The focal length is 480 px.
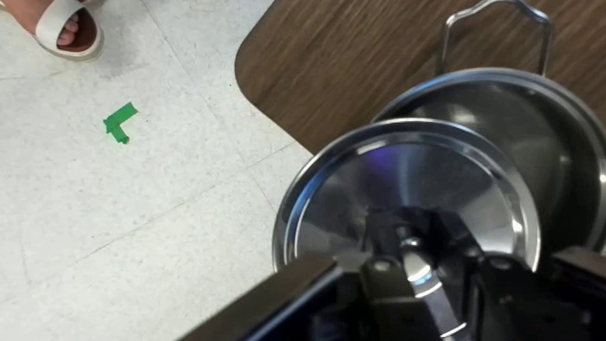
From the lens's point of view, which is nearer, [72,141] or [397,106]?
[397,106]

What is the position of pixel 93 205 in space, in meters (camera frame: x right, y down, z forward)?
(-0.412, 0.071, 0.987)

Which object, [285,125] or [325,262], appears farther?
[285,125]

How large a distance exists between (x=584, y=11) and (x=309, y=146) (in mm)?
114

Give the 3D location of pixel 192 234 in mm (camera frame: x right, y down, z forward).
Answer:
(-218, 129, 976)

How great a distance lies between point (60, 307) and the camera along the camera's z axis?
106.2cm

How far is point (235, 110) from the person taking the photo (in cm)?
89.4

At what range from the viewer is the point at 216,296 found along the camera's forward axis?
3.311ft

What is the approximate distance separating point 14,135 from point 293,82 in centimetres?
94.4

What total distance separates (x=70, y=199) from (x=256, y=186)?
1.227 feet

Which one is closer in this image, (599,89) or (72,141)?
(599,89)

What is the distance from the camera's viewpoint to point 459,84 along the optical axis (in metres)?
0.176

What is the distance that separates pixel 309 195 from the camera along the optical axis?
18.0 cm

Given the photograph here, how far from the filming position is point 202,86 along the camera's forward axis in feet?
2.929

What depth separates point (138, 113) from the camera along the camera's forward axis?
0.924 metres

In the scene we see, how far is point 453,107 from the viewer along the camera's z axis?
18.5 cm

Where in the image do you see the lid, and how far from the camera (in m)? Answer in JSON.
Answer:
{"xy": [410, 176], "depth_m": 0.172}

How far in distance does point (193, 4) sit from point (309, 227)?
2.521 feet

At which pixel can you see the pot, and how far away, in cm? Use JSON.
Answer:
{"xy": [565, 153], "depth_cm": 18.0}
